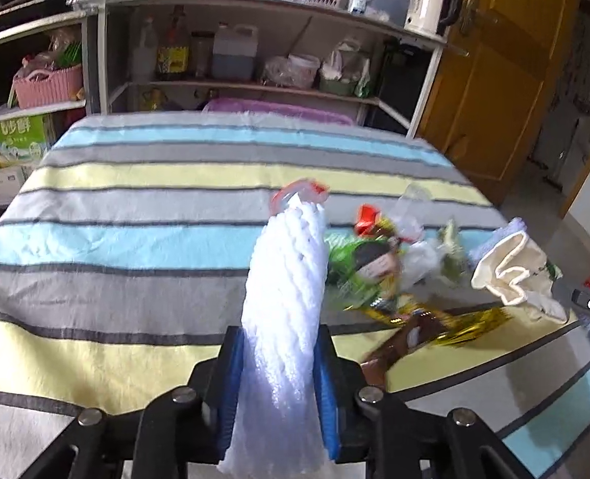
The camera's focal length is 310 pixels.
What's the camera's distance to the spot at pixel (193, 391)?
0.074 m

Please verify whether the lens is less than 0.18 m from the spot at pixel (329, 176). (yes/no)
no

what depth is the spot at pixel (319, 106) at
1.223 m

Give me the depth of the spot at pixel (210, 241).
0.227 m

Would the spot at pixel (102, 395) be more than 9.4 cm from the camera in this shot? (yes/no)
yes

